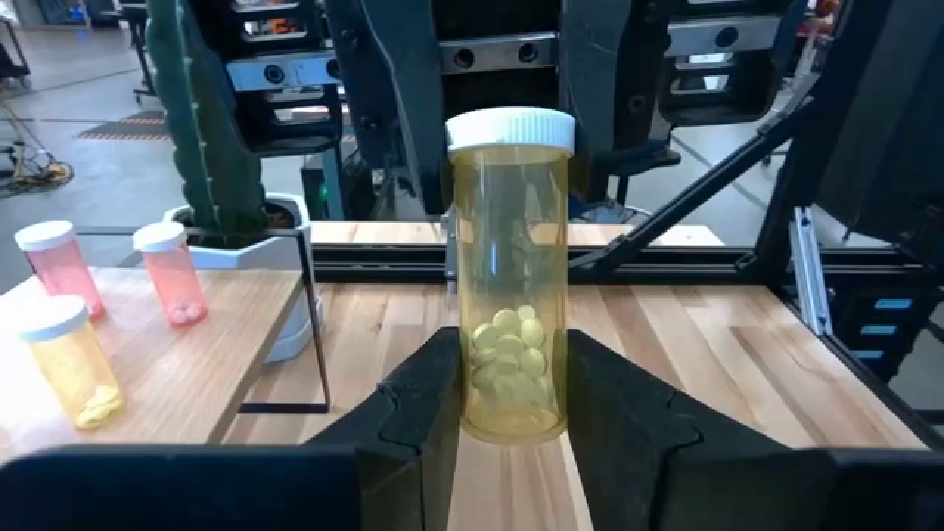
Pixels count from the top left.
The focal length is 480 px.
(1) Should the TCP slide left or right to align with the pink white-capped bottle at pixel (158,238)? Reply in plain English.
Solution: To line up with the pink white-capped bottle at pixel (158,238), the gripper must shift left.
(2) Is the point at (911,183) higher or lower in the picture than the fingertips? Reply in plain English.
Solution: The point at (911,183) is higher in the picture.
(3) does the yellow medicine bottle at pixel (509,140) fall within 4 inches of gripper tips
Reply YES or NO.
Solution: YES
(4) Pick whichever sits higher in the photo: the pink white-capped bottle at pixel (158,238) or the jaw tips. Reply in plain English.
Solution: In the photo, the pink white-capped bottle at pixel (158,238) appears higher than the jaw tips.
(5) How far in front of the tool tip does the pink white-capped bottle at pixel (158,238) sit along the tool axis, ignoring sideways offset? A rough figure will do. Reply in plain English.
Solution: The remaining forward travel before the fingers are even with the pink white-capped bottle at pixel (158,238) is 0.17 meters.
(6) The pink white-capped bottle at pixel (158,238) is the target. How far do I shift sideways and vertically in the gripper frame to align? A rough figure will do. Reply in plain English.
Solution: The in-plane displacement from the gripper axis to the pink white-capped bottle at pixel (158,238) amounts to 0.20 meters left and 0.02 meters down.
